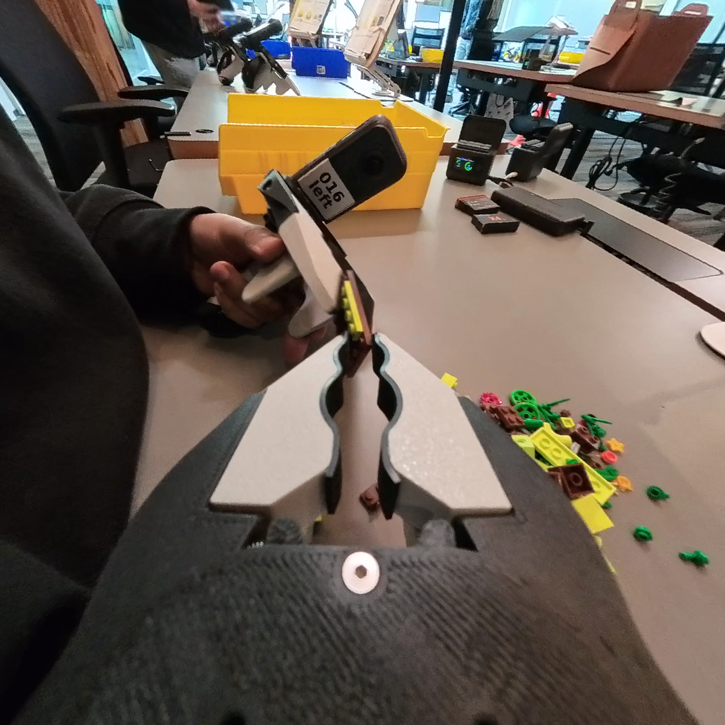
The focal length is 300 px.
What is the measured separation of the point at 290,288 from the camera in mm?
220

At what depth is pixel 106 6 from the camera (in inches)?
119.44

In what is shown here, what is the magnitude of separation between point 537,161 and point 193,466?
725 millimetres

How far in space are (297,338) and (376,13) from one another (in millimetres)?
1323

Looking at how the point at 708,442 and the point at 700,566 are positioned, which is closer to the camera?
the point at 700,566

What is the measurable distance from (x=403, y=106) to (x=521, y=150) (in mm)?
237

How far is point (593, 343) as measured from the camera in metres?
0.278

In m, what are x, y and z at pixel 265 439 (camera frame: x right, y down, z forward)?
(-0.025, 0.020, 0.079)

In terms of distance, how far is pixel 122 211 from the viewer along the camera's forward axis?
0.798 ft

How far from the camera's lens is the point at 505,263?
369mm

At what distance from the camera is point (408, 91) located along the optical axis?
3807mm

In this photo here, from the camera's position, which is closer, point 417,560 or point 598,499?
point 417,560

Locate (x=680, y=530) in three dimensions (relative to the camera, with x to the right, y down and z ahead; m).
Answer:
(0.180, 0.095, 0.172)

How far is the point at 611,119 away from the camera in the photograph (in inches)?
59.20

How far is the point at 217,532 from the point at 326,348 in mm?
71

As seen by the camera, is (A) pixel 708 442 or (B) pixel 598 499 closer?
(B) pixel 598 499

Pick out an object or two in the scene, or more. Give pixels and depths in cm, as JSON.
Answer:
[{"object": "yellow bin", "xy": [313, 133], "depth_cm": 35.7}, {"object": "grey table", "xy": [510, 313], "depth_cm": 30.1}, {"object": "lime plate", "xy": [349, 313], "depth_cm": 13.5}]

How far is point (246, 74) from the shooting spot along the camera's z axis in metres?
0.905
